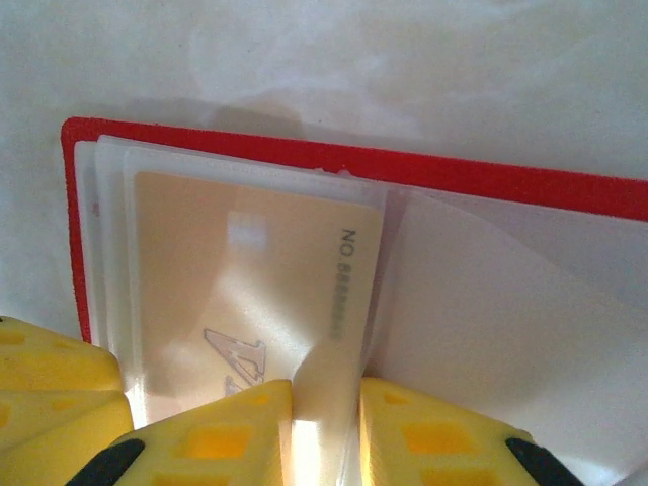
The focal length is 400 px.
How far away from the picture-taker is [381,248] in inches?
3.17

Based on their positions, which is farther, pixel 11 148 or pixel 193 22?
pixel 11 148

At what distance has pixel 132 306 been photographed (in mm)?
102

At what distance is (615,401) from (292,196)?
7.3 centimetres

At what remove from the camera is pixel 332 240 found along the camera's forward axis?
0.263 feet

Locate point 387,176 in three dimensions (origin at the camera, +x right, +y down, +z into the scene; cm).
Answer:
(1.2, -1.4, 7.8)

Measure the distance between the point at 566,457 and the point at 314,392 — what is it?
53 millimetres

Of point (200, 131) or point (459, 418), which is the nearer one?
point (459, 418)

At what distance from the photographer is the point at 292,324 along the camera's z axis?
3.45 inches

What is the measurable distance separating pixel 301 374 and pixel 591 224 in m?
0.065

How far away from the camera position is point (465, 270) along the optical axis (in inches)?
3.05

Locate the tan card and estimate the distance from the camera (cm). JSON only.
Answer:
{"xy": [233, 284], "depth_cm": 8.9}

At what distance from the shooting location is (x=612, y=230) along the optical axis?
6.8 centimetres

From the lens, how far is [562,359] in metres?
0.076

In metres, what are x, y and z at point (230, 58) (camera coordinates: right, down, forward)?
(-0.021, -0.042, 0.088)

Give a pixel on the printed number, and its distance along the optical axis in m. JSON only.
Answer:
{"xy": [345, 269], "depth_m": 0.081}

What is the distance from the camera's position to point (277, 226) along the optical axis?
0.270 ft

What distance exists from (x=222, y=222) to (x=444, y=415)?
0.191ft

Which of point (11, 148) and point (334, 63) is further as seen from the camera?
point (11, 148)
